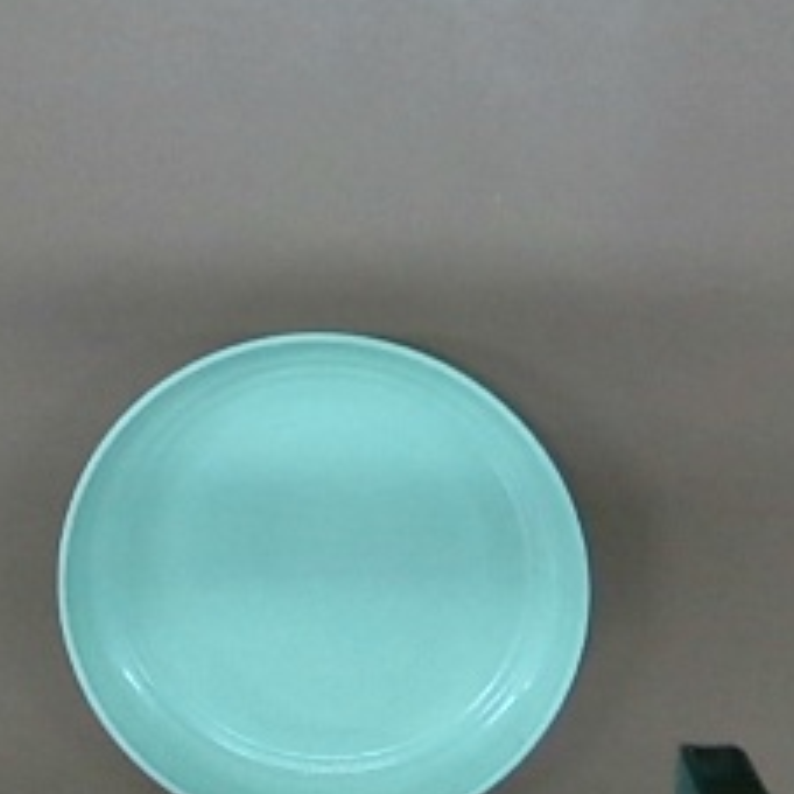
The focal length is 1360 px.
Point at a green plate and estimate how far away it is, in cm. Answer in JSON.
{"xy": [327, 554], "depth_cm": 52.1}
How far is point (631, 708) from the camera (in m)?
0.529
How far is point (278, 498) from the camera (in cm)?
51.9
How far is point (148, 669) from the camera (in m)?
0.523
